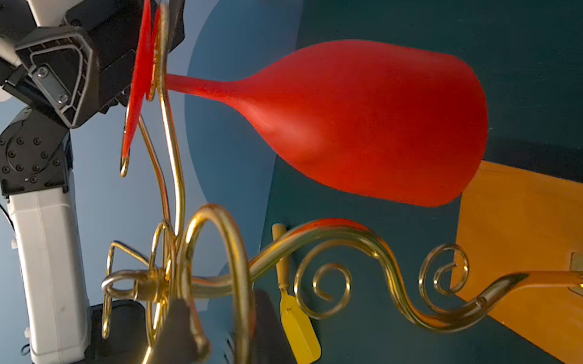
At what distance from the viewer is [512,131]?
40.8 centimetres

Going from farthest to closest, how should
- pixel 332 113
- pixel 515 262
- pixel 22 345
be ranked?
pixel 22 345, pixel 515 262, pixel 332 113

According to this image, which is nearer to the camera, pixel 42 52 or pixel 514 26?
pixel 42 52

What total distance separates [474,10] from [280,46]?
48.5 centimetres

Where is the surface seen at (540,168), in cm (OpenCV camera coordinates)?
(20.2, -1.7, 38.8)

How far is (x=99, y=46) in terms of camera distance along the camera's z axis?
252 millimetres

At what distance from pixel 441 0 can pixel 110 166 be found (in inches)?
24.69

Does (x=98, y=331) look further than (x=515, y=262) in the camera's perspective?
Yes

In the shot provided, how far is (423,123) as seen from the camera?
192 millimetres

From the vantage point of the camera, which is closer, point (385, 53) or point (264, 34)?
point (385, 53)

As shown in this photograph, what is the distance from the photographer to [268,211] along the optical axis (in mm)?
852

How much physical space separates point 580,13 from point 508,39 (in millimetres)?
58

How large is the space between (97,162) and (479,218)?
64.1 centimetres

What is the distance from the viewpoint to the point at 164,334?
84mm

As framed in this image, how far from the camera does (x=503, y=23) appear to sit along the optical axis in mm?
414

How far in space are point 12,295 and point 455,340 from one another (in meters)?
0.738

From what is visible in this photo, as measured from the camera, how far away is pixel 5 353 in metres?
0.746

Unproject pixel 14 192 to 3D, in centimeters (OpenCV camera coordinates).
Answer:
(-26.1, 1.2, 34.2)

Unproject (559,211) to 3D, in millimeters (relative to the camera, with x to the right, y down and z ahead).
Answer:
(196, 14, 361)

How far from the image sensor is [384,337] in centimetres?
53.8

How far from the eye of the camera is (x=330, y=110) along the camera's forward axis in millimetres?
180

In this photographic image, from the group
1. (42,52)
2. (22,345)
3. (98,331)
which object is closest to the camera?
(42,52)

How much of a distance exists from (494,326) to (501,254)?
0.063 meters
